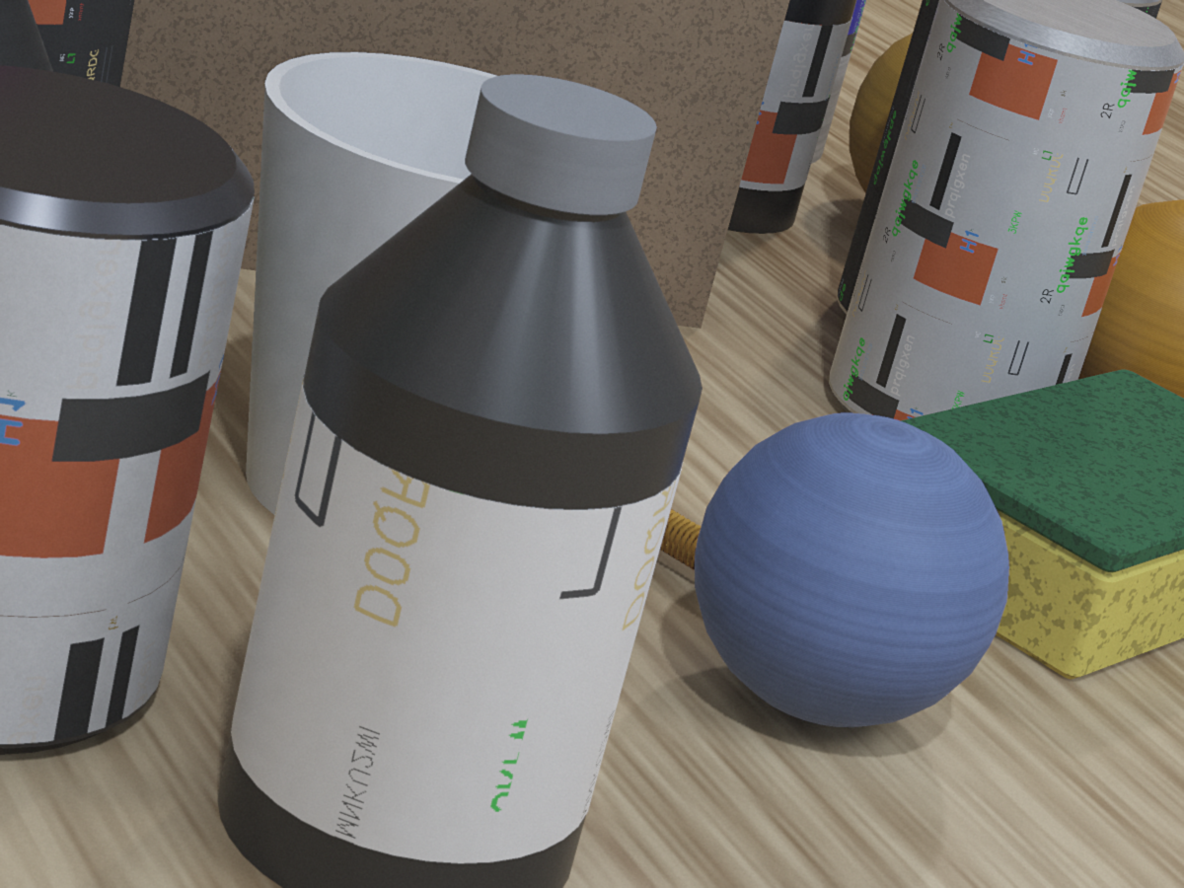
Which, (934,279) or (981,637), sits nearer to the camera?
(981,637)

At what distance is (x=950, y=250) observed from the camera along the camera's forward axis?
0.699 m

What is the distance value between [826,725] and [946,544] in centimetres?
5.7

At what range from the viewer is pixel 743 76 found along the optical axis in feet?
2.426

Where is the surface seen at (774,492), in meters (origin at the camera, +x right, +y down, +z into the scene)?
(0.037, 0.010, 0.545)

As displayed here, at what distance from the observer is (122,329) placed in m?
0.456

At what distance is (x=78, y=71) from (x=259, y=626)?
17.8 centimetres

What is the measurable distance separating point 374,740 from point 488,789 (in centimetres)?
2.2

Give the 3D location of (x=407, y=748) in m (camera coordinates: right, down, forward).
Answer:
(-0.031, 0.052, 0.455)

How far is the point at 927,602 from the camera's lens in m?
0.537

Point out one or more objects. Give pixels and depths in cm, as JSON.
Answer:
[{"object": "bottle", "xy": [467, 521], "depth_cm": 43.7}, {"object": "sponge", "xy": [1082, 513], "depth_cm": 62.1}]

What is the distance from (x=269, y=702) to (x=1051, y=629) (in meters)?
0.223

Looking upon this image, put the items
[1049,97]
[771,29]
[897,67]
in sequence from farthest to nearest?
1. [897,67]
2. [771,29]
3. [1049,97]

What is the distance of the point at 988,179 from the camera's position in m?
0.689

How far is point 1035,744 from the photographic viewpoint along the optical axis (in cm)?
58.8

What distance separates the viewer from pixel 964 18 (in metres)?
0.686

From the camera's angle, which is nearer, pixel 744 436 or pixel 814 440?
pixel 814 440

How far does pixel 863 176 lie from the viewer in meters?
0.881
